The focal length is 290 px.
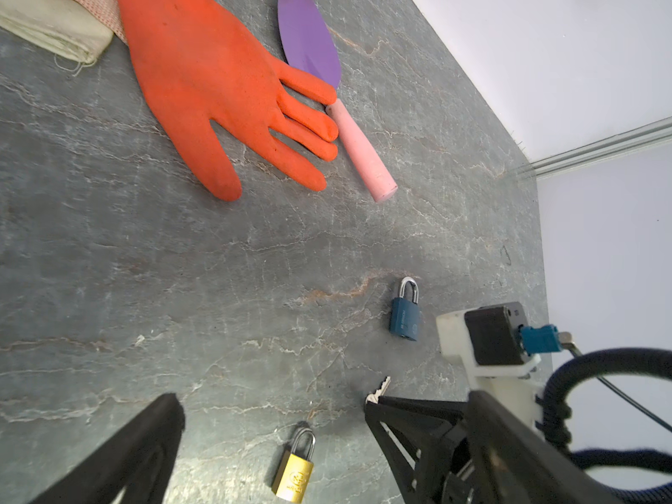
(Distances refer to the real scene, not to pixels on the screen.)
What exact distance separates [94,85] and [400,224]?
0.967ft

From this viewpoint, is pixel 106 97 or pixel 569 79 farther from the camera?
pixel 569 79

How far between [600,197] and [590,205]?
24mm

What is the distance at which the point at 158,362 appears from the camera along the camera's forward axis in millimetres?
164

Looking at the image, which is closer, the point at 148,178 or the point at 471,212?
the point at 148,178

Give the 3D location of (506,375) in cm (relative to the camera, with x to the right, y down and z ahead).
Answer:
(9.6, 6.5, 17.1)

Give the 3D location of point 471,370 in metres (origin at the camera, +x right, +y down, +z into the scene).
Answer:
(0.082, 0.068, 0.182)

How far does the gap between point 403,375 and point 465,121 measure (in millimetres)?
426

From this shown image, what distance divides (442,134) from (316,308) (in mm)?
348

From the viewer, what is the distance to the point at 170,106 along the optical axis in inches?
6.78

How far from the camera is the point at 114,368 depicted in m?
0.150

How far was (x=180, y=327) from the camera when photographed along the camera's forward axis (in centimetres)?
17.4

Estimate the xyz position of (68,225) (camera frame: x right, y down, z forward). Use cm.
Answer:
(-14.4, -1.3, 14.4)

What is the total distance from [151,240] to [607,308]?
0.839m

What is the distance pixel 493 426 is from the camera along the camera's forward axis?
0.084 metres

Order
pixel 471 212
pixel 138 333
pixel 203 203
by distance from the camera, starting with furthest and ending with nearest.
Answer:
pixel 471 212
pixel 203 203
pixel 138 333

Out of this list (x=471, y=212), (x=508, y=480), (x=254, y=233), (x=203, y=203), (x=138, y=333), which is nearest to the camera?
(x=508, y=480)

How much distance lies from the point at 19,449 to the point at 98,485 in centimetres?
12.0

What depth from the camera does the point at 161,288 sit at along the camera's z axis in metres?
0.170

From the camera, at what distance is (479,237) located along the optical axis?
491 millimetres

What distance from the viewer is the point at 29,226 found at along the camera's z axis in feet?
0.439

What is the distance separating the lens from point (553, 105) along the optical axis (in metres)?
0.651
